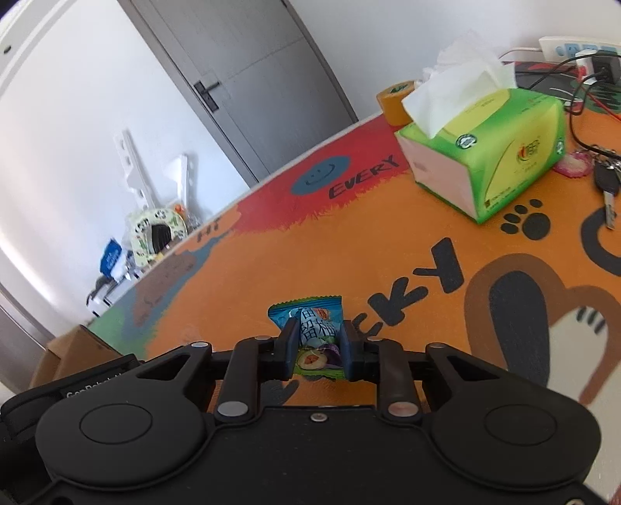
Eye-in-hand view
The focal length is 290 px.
> Looking at this photo, is the point at <449, 96> farther from the camera than the blue-green plum candy packet at pixel <311, 326>?
A) No
B) Yes
B)
> From the camera, how far is the point at <300, 238>?
A) 6.3 in
B) 43.3 in
C) 12.0 in
D) 22.8 in
C)
> What is the distance between the camera and the point at <194, 228>?
A) 8.6 in
B) 67.6 in
C) 17.1 in
D) 34.0 in
B)
> Estimate the true distance between the point at <175, 148> and the blue-green plum candy packet at pixel <311, 326>.
A) 145.8 in
B) 72.9 in
B)
> Say the depth of the point at <100, 267>.
A) 42.0 in
B) 64.9 in
C) 27.2 in
B)
> how about the point at <477, 94>, is it farther than 3 in from the camera
A) Yes
B) No
A)
> Say the depth of the point at <175, 148>.
A) 99.9 in
B) 62.4 in
B)
> Given 110 in, is the point at <124, 68> nearer the camera than that?
A) Yes
B) No
A)
